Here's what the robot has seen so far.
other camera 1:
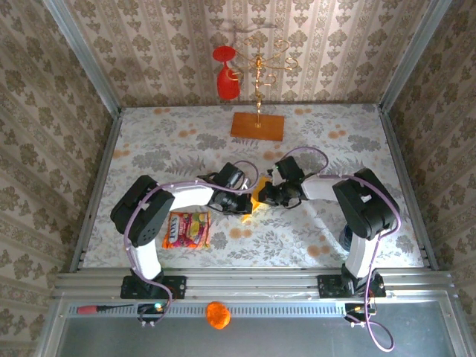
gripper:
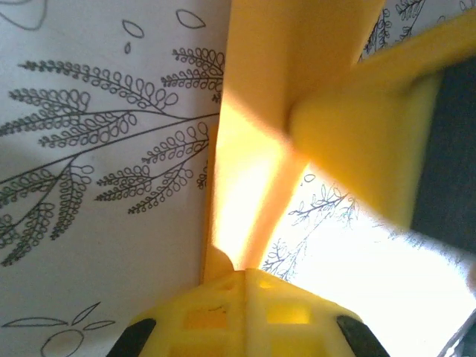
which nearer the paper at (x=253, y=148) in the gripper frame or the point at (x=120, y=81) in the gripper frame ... point at (x=120, y=81) in the gripper frame
